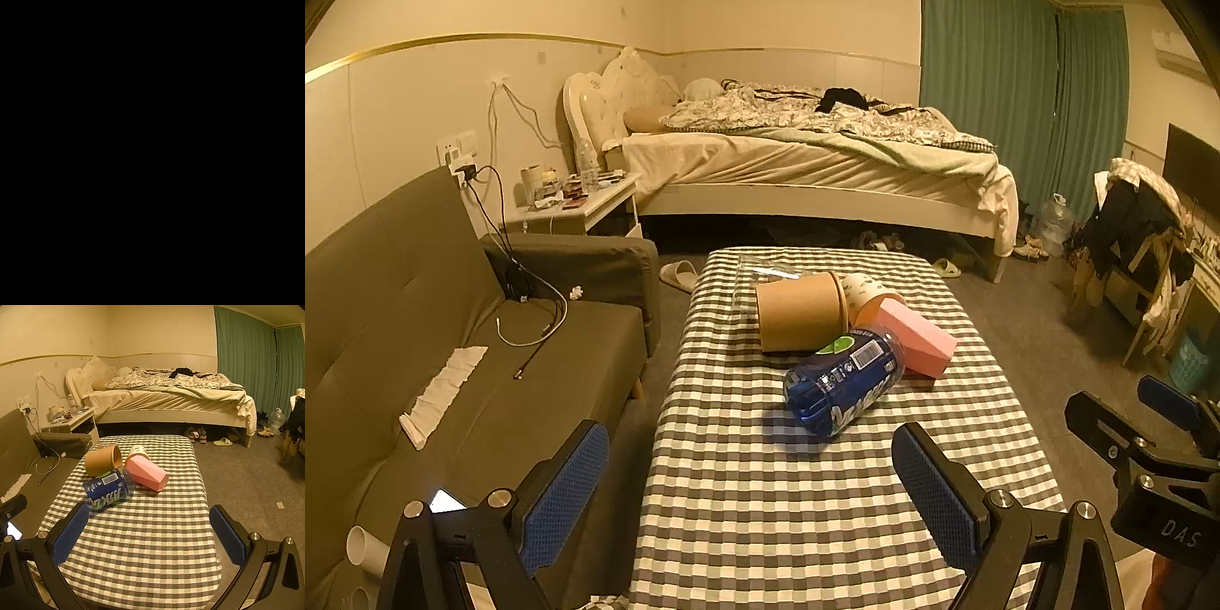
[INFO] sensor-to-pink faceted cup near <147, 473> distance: 0.3 meters
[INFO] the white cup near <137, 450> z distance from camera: 0.4 meters
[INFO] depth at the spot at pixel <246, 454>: 1.4 meters
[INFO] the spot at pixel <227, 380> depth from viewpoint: 1.7 meters
